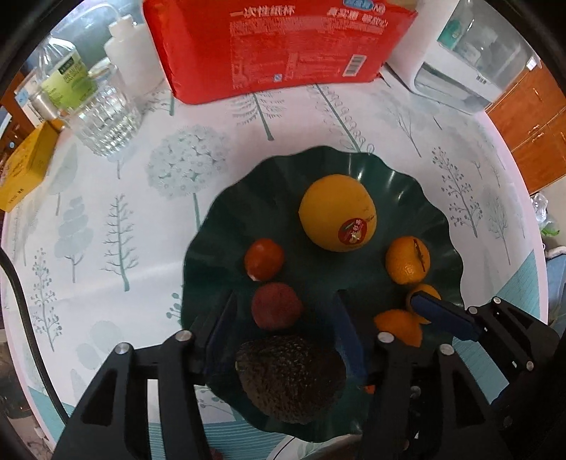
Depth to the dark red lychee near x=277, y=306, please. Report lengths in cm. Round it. 14 centimeters
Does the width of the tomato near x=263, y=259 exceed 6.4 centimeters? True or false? False
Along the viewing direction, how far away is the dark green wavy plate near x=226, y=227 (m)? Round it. 0.15 meters
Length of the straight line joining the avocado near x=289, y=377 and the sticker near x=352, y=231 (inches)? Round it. 4 inches
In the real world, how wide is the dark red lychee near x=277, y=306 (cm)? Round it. 3 centimeters
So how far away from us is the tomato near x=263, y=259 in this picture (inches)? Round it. 6 inches
